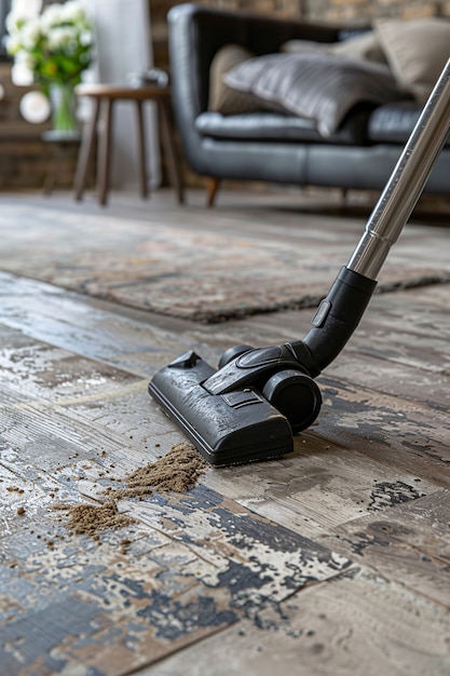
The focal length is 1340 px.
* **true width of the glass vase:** 0.08m
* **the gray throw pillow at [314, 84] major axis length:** 0.47m
